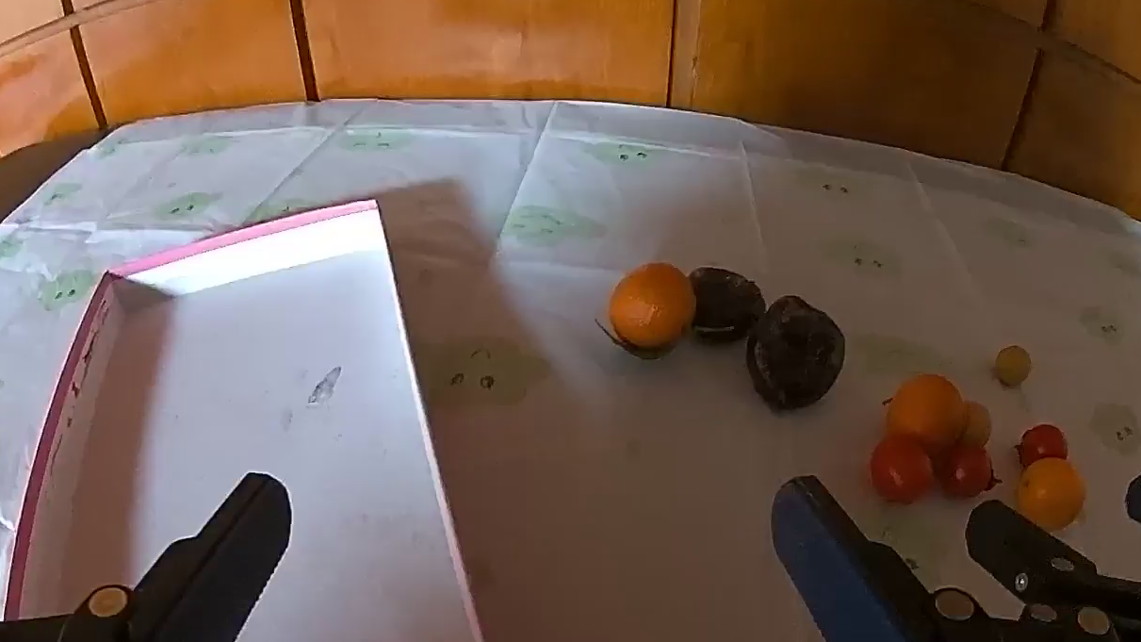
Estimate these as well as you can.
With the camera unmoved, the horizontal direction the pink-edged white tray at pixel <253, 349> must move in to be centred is right.
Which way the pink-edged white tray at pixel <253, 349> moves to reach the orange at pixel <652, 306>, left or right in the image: right.
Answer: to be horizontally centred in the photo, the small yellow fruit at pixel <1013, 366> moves left.
